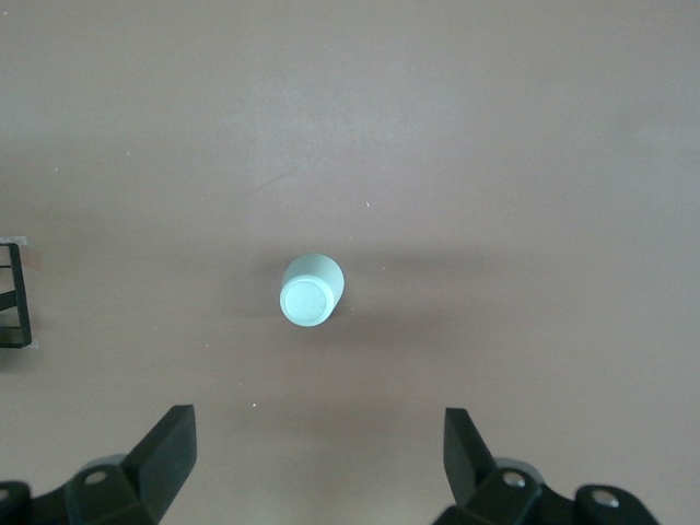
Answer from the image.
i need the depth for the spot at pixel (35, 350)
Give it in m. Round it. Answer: ~0.54m
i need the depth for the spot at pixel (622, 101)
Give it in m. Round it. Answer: ~0.48m
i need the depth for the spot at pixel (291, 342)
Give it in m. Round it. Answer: ~0.53m
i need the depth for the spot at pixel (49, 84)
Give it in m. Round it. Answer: ~0.48m
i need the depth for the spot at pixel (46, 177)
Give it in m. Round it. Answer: ~0.50m
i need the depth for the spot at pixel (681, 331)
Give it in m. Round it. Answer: ~0.53m
